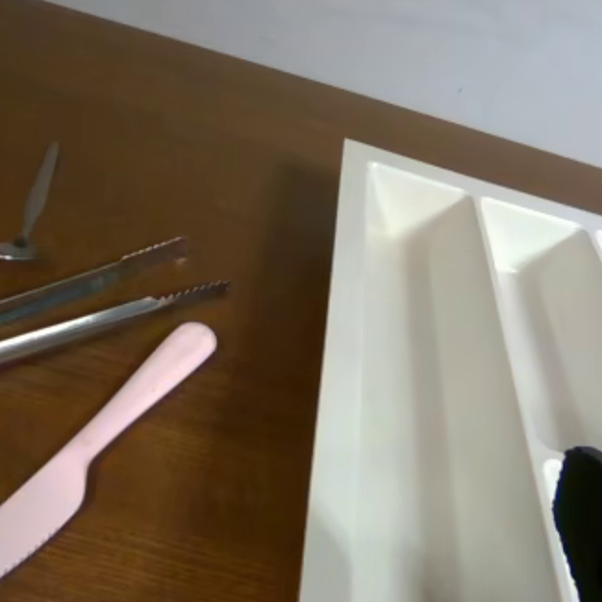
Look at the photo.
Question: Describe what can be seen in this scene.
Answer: A pale divided tray sits on a brown wooden surface, and the compartments in view look empty. To its left are a pink knife, a pair of long metal arms with toothed ends that look like tongs, and part of a small metal object. A dark shape shows at the right edge, and a pale grey area lies beyond the wooden surface.

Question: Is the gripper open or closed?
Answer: It can't be told from this photo, as only a dark shape that may be part of the gripper shows at the right edge.

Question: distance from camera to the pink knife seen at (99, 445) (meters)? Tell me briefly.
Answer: That's 0.249 m.

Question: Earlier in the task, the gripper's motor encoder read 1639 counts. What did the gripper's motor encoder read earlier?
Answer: The motor encoder read 1639 counts.

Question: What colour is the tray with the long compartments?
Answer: White or off-white

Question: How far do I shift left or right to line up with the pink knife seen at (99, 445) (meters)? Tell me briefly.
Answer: Probably 0.073 m left.

